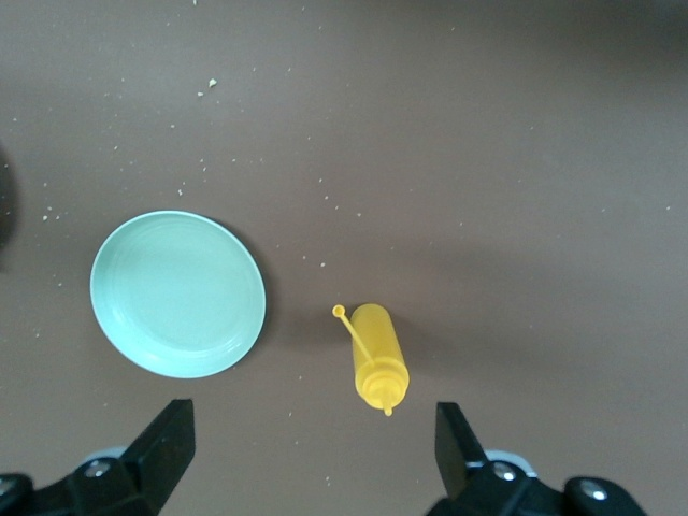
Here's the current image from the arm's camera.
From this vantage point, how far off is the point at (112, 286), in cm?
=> 47.6
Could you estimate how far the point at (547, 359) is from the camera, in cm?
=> 50.8
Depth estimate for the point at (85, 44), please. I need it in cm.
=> 42.8
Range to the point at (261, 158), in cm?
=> 45.4
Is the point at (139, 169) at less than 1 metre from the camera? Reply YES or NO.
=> YES
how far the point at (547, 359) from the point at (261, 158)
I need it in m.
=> 0.415
